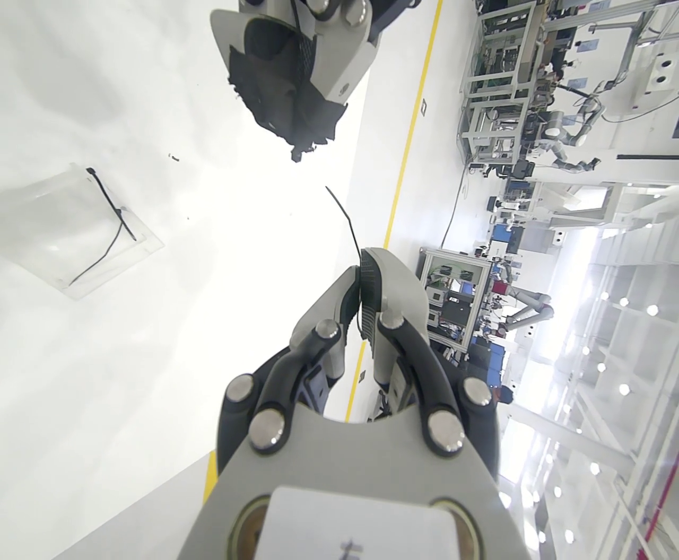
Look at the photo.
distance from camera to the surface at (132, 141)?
Maybe 27.1 centimeters.

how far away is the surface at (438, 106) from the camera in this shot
Maybe 266.7 centimeters.

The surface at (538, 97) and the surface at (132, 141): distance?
Approximately 462.5 centimeters.

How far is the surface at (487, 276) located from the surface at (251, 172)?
approx 313.3 centimeters

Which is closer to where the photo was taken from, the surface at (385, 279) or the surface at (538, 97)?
The surface at (385, 279) is closer to the camera.

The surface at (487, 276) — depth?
Approximately 294.9 centimeters.

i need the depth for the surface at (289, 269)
About 51.7 centimeters.

